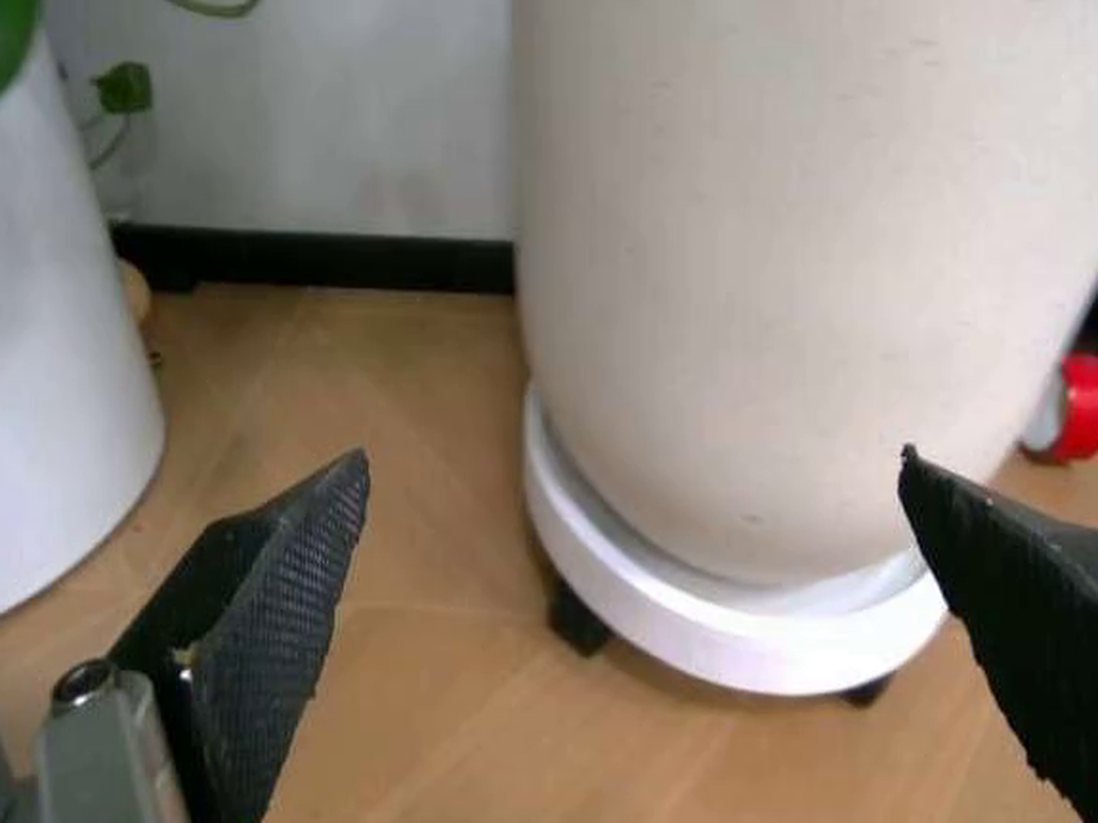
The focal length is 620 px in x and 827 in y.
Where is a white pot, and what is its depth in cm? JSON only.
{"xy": [825, 226], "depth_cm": 28.1}
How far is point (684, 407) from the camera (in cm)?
35.7
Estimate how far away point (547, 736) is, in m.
0.48
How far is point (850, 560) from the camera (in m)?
0.39
